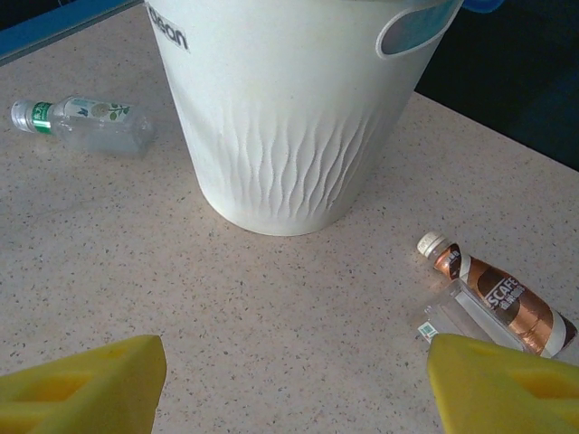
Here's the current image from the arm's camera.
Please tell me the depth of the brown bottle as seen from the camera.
roughly 34.5 cm
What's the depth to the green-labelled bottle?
roughly 42.7 cm
